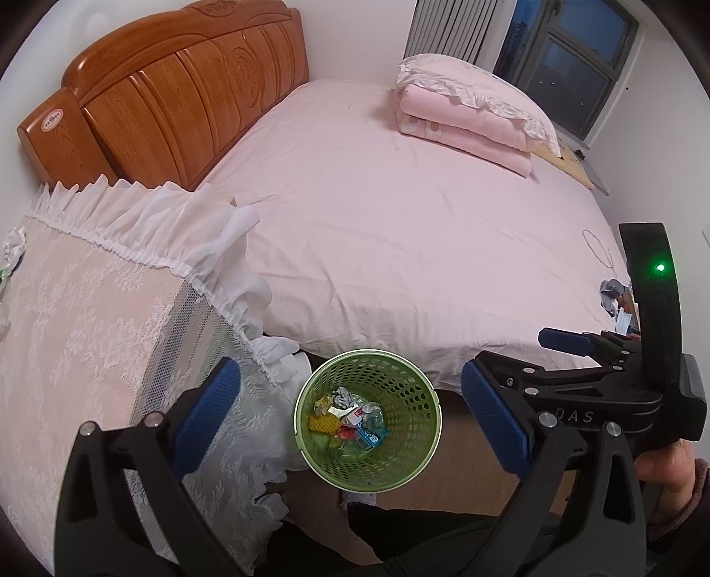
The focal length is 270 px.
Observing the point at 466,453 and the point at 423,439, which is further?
the point at 466,453

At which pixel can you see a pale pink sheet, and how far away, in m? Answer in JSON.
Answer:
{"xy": [400, 231], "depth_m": 0.698}

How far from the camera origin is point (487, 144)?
0.93m

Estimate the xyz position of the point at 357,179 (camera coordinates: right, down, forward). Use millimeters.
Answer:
(23, -337, 790)

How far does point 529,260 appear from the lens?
28.24 inches

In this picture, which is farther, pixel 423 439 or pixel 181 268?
pixel 423 439

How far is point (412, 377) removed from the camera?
1.656 feet

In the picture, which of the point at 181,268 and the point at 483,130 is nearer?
the point at 181,268

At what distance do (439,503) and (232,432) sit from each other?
923mm

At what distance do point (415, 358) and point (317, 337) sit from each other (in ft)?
0.72

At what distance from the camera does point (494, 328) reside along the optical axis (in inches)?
22.85

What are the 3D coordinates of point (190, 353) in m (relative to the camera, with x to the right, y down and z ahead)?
(-0.152, 0.061, 0.225)

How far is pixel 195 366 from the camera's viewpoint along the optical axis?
233 millimetres

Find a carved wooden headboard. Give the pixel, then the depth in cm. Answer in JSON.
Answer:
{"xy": [178, 98], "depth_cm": 48.7}

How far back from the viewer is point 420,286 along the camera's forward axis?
615 millimetres

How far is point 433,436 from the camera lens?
435 millimetres

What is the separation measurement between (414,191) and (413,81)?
1.587ft

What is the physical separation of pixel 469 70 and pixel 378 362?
1195 mm

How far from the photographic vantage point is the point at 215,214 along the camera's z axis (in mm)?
243
